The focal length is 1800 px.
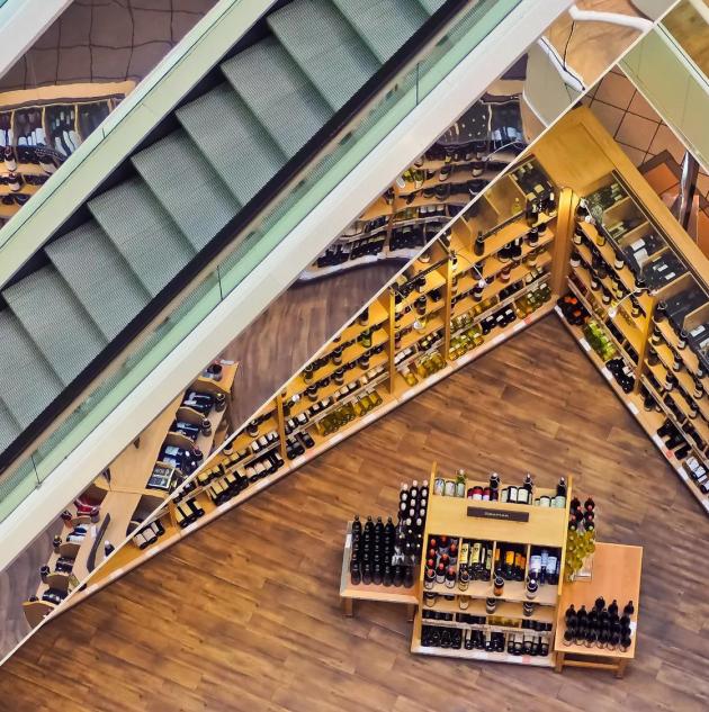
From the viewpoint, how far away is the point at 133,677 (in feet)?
47.7

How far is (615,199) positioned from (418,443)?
8.86 feet

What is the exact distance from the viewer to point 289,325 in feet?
40.3

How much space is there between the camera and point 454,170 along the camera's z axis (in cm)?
1273

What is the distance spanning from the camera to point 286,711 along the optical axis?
14414 mm

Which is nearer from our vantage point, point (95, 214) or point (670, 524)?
point (95, 214)

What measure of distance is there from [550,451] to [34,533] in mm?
5074

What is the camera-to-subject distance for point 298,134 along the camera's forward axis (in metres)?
11.9

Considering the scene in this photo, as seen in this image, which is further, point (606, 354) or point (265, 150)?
point (606, 354)

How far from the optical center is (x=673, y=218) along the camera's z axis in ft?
47.6

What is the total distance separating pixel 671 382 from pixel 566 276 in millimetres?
1405

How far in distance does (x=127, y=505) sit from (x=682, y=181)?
18.4ft

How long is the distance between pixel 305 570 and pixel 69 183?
4.37 metres

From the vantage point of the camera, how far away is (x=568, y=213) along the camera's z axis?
14961 mm

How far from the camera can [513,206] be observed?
1480 cm

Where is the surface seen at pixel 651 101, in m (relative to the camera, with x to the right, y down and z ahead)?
(2.27, -1.95, 13.78)

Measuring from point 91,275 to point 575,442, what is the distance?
16.6 feet

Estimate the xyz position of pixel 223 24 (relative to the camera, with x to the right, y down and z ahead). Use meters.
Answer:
(-0.87, -2.20, 11.91)

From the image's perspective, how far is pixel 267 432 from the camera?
1501cm

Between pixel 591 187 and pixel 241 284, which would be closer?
pixel 241 284

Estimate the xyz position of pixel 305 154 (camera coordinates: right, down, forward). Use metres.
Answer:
(-0.32, -1.33, 11.86)
